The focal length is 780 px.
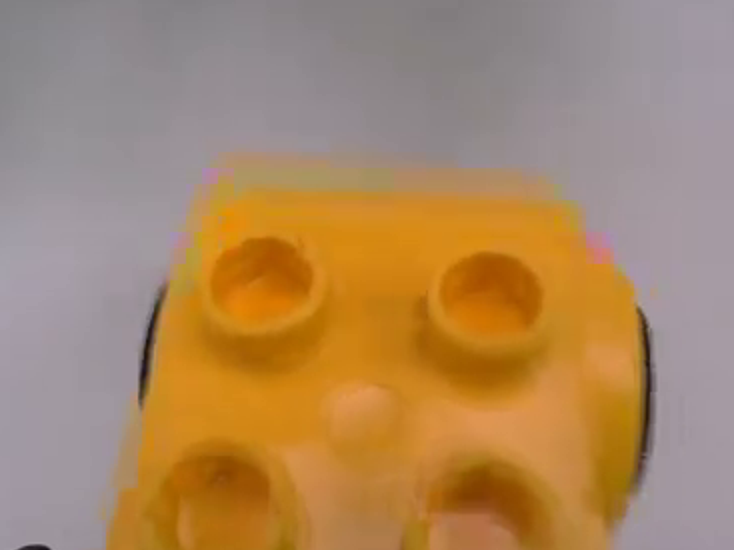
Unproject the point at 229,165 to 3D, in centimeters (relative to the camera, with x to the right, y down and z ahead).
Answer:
(-2.5, -2.0, 14.6)

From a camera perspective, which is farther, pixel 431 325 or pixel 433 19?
pixel 433 19

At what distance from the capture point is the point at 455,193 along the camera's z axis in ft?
0.460

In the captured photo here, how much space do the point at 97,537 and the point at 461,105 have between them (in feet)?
0.322

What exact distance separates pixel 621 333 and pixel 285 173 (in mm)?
85

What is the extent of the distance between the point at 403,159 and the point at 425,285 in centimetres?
7.6

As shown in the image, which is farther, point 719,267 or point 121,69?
point 121,69

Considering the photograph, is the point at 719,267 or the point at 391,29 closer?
the point at 719,267

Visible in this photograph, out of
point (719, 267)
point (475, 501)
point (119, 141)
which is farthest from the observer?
point (119, 141)

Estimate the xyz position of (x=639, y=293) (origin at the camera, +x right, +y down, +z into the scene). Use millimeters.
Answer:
(46, 3, 127)

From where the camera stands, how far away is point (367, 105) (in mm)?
153

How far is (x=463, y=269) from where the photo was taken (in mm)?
73

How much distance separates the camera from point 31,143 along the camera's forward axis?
0.150 metres

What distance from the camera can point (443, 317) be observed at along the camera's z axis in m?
0.069

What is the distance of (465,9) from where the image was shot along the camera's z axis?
0.168 m

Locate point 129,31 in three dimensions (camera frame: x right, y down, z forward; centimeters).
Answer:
(-4.8, -5.0, 16.6)

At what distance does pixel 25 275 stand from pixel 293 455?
0.280 ft

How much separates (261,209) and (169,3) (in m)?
0.111

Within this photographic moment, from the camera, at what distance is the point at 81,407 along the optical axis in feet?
0.397

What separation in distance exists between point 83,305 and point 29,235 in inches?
0.72

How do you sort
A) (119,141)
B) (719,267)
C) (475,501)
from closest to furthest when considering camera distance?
(475,501) → (719,267) → (119,141)

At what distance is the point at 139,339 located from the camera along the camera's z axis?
0.127 metres

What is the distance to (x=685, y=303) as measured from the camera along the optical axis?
0.126 m
